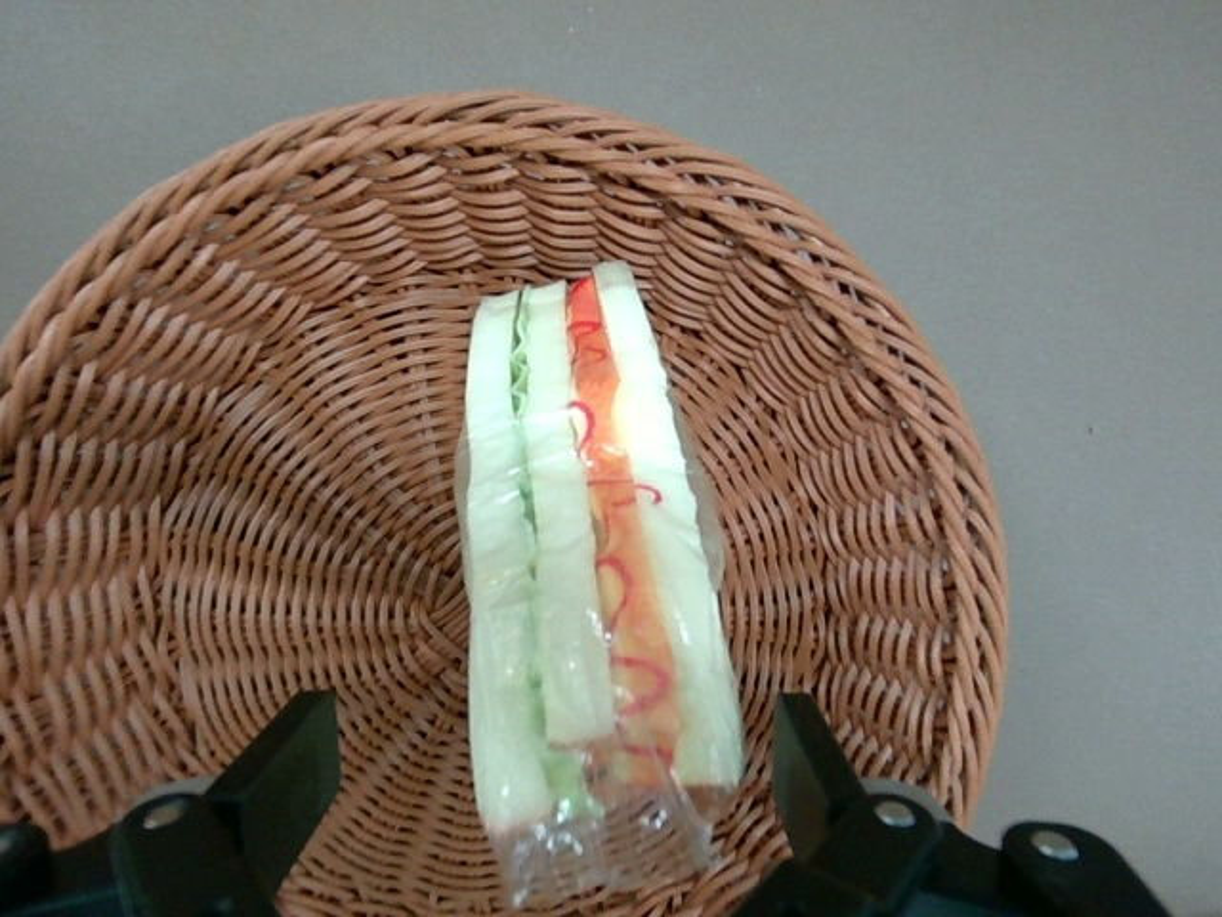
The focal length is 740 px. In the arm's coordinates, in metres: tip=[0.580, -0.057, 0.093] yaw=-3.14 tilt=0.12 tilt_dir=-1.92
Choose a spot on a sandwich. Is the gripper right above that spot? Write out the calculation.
Sandwich: pixel (592, 574)
Where the gripper would land: (561, 705)
Offset right in the picture ≈ 0.007 m
Offset up in the picture ≈ 0.033 m
Picture right, in the arm's axes = (cos(yaw), sin(yaw)) = (cos(-3.14), sin(-3.14)) = (-1.000, -0.002)
Picture up, in the arm's axes = (-sin(yaw), cos(yaw)) = (0.002, -1.000)
Move = offset right * picture right + offset up * picture up = 0.007 * (-1.000, -0.002) + 0.033 * (0.002, -1.000) = (-0.007, -0.033) m
Goal = tip + move = (0.580, -0.057) + (-0.007, -0.033) = (0.573, -0.090) m
Distance to move = sqrt((-0.007)^2 + (-0.033)^2) = 0.034 m
Lined up (within 0.02 m)? 0.034 >= 0.02, so no
